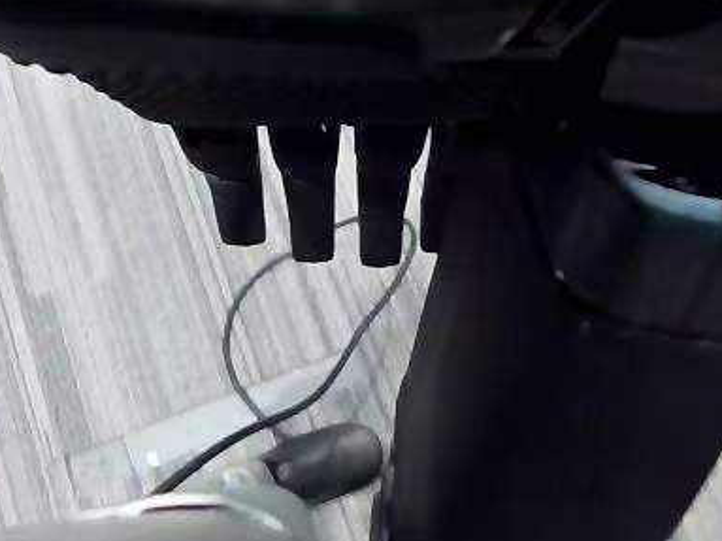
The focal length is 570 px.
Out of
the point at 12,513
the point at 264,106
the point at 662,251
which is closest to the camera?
the point at 662,251

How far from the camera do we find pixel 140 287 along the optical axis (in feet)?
2.230

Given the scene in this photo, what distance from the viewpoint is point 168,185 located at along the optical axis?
71.8cm

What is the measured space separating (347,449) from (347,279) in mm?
193

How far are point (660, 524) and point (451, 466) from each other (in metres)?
0.025

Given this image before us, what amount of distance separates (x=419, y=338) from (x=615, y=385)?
0.087ft

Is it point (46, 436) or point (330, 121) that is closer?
point (330, 121)

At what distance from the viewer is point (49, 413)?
2.110 feet

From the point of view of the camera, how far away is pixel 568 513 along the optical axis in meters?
0.061

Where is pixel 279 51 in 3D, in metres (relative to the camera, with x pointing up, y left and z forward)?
(0.018, 0.007, 0.049)

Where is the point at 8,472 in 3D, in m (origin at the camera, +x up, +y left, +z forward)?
(-0.218, 0.377, 0.628)

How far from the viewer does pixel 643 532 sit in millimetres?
63

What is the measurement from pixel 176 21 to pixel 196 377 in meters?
0.640

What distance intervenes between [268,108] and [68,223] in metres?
0.728

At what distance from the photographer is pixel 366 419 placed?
61.8 centimetres

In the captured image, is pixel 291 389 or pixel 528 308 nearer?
pixel 528 308

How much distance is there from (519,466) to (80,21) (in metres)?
0.056

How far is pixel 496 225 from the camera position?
52mm

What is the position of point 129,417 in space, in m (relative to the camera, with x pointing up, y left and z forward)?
(-0.163, 0.254, 0.638)

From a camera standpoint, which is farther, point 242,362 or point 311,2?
point 242,362

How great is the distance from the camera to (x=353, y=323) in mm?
654

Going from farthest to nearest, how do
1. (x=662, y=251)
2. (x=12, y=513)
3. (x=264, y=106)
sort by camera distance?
(x=12, y=513), (x=264, y=106), (x=662, y=251)

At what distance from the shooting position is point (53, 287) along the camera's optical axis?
0.686 meters
